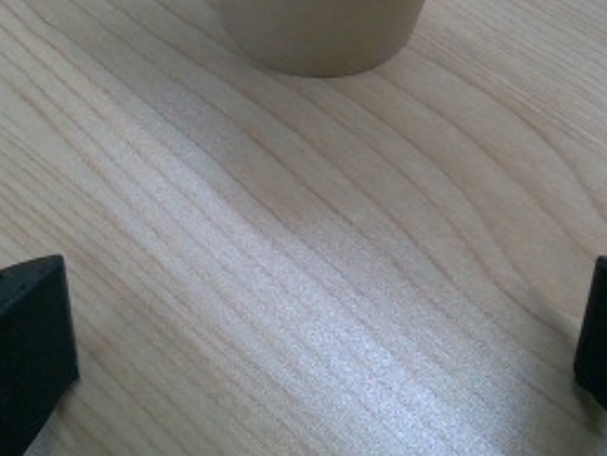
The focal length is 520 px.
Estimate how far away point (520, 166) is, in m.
0.116
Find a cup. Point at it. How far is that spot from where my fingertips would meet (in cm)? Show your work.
Where the fingertips would meet: pixel (318, 275), depth ≈ 11.2 cm
Cup: pixel (317, 15), depth ≈ 11.0 cm
Forward = object depth − fingertip depth = 11.0 − 11.2 = -0.2 cm
Right of the fingertips ≈ 0.0 cm
Down from the fingertips ≈ -5.6 cm
Straight-line distance = √(forward² + right² + down²) = √((-0.2)² + 0.0² + (-5.6)²) = 5.6 cm
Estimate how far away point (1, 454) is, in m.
0.067
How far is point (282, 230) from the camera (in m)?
0.109
